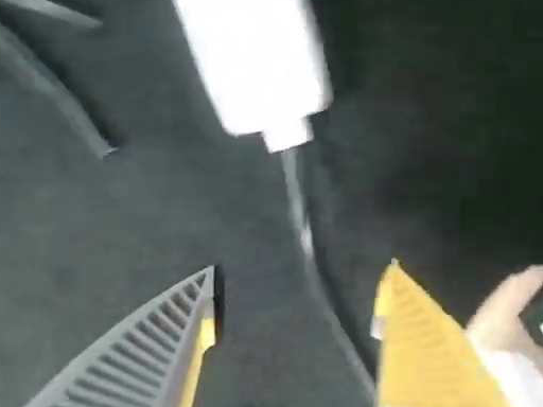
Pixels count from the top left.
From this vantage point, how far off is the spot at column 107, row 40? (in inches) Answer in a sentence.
Along the camera's viewing axis, the spot at column 107, row 40 is 6.6 inches out.
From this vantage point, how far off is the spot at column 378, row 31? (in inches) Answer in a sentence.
Along the camera's viewing axis, the spot at column 378, row 31 is 5.8 inches out.
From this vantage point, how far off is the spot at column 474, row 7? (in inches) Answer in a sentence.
Along the camera's viewing axis, the spot at column 474, row 7 is 5.5 inches out.
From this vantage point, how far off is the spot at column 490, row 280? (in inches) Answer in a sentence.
Along the camera's viewing axis, the spot at column 490, row 280 is 6.3 inches out.
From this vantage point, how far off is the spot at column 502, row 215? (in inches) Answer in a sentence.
Along the camera's viewing axis, the spot at column 502, row 215 is 6.1 inches out.
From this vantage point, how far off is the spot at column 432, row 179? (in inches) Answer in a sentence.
Along the camera's viewing axis, the spot at column 432, row 179 is 6.2 inches out.
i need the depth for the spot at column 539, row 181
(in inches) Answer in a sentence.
In camera coordinates, the spot at column 539, row 181 has a depth of 5.9 inches.
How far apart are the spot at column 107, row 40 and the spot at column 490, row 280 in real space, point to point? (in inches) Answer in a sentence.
The Euclidean distance from the spot at column 107, row 40 to the spot at column 490, row 280 measures 6.0 inches.
